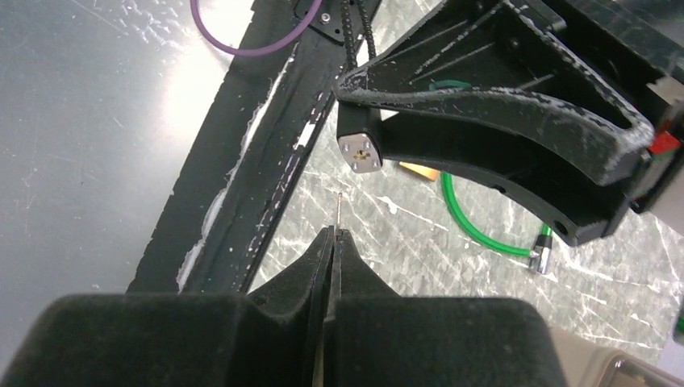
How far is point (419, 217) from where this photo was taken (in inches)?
18.75

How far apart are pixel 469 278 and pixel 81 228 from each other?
0.49 meters

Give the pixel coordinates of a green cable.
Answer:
(471, 230)

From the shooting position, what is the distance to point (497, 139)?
16.4 centimetres

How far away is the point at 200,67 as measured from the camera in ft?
1.28

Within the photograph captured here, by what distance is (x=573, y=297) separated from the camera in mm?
553

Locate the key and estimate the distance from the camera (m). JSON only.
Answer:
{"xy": [339, 211], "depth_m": 0.444}

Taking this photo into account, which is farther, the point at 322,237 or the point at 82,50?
the point at 82,50

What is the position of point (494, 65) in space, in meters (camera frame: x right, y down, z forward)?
(0.060, -0.051, 0.142)

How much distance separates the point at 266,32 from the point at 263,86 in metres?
0.06

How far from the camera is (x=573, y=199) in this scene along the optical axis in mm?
141

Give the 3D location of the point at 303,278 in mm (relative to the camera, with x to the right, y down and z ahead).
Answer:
(-11, 22, 88)

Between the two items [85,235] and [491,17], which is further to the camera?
[85,235]

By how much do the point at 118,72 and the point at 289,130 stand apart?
19.0 centimetres

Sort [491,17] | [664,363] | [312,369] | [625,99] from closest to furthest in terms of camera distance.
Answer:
[312,369] → [625,99] → [491,17] → [664,363]

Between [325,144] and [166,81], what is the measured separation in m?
0.19

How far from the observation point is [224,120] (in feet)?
1.32

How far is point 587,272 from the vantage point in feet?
1.83

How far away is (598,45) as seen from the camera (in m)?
0.12
